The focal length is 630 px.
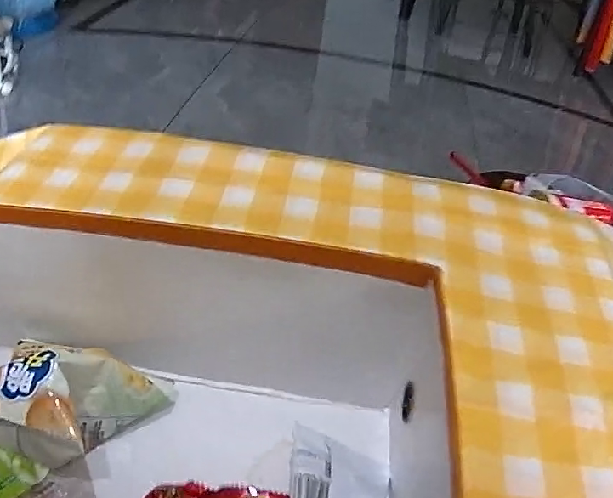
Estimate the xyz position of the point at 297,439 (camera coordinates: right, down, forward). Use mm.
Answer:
(-5, 99, 321)

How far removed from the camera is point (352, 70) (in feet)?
6.80

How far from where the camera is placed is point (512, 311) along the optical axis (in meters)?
0.48

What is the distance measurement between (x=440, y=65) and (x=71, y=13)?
146.1cm

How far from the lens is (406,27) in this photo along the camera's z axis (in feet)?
8.57

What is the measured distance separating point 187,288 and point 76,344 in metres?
0.09

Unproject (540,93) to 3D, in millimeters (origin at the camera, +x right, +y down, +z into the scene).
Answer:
(859, -606, 2222)

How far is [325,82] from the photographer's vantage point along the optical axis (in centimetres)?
196.3

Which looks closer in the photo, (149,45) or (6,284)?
(6,284)

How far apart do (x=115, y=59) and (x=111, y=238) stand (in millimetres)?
1822

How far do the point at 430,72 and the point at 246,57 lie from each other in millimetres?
643

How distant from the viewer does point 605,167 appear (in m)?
1.81

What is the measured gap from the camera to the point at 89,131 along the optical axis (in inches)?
25.21

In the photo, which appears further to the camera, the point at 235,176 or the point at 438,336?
the point at 235,176

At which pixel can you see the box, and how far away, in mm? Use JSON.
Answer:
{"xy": [192, 277], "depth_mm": 330}

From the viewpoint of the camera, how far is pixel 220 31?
2262 mm

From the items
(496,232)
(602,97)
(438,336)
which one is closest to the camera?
(438,336)

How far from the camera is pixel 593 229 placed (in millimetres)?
616
